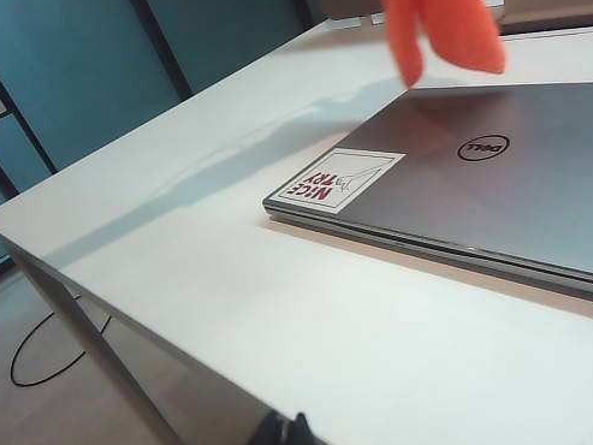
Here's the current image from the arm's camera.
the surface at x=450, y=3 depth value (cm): 46.5
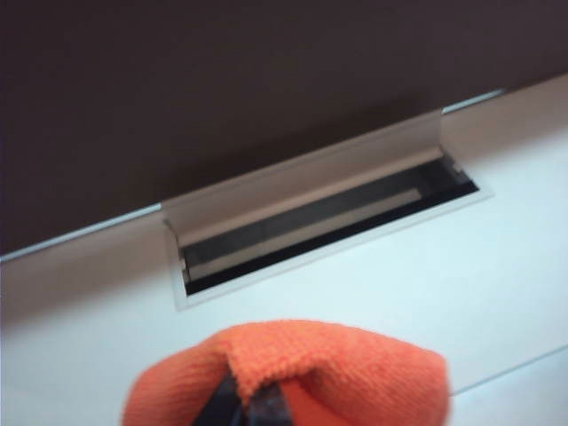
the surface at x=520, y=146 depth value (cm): 53.4
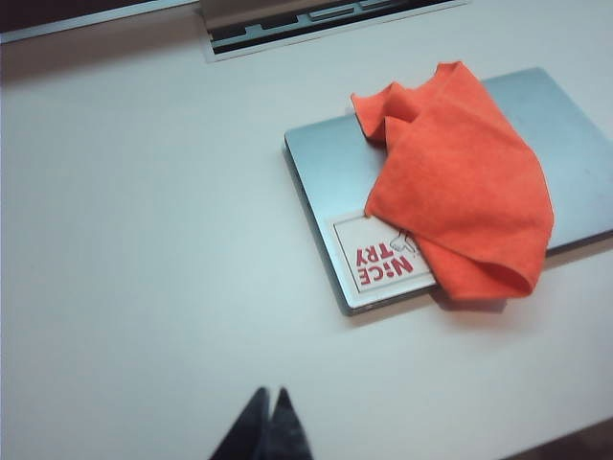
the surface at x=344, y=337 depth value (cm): 37.6
